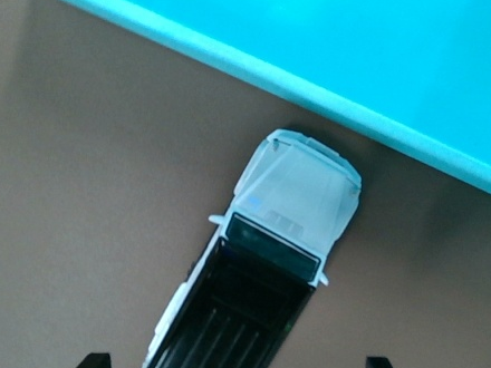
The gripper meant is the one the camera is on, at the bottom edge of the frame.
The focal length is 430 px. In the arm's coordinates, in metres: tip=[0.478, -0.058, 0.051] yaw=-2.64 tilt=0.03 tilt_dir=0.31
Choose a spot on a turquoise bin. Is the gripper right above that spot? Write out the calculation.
Turquoise bin: at (470, 52)
Where the gripper would land: (243, 356)
Error right in the image ≈ 0.105 m
Error up in the image ≈ 0.126 m
Image right, in the arm's axes = (cos(yaw), sin(yaw)) = (cos(-2.64), sin(-2.64)) = (-0.877, -0.481)
Image up, in the arm's axes = (-sin(yaw), cos(yaw)) = (0.481, -0.877)
Move = error right × image right + error up × image up = 0.105 × (-0.877, -0.481) + 0.126 × (0.481, -0.877) = (-0.031, -0.161) m
New position = tip + move = (0.478, -0.058) + (-0.031, -0.161) = (0.447, -0.219) m
Distance to move = √((-0.031)² + (-0.161)²) = 0.164 m
Lined up (within 0.02 m)? 0.164 ≥ 0.02, so no
